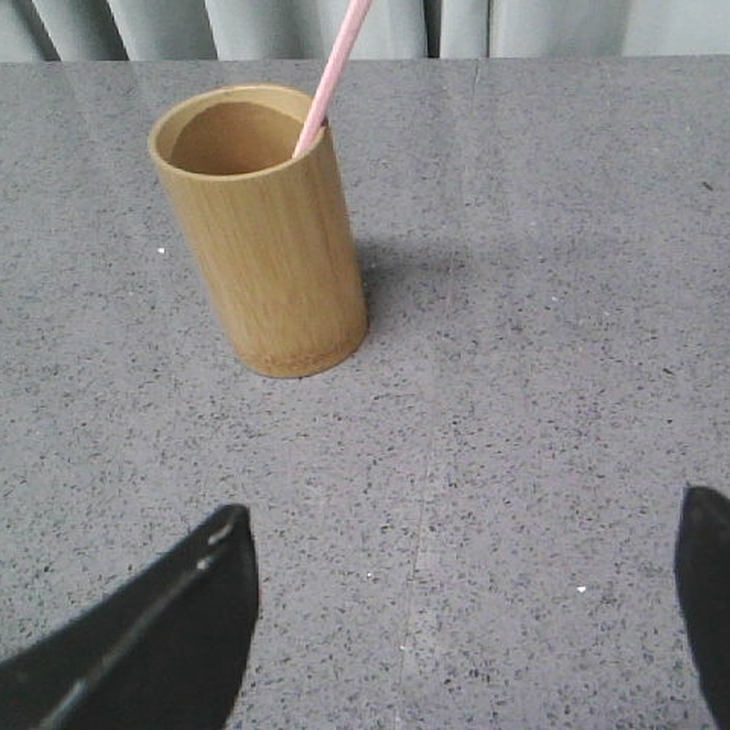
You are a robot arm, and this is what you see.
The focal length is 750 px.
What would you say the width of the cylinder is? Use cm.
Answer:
7.3 cm
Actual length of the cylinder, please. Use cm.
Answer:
14.9 cm
